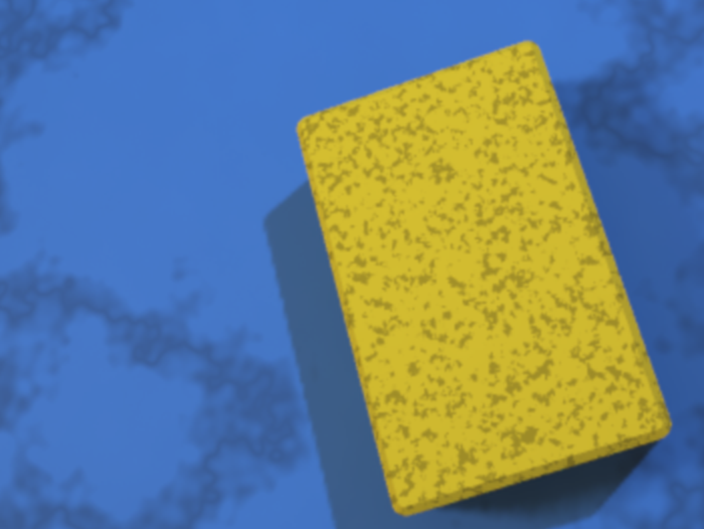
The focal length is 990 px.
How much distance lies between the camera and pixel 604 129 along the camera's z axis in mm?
266

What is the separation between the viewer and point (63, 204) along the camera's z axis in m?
0.306

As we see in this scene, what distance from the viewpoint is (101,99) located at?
0.310 meters

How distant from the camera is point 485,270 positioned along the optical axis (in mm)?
233

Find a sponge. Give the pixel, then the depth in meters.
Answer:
(477, 282), 0.233 meters
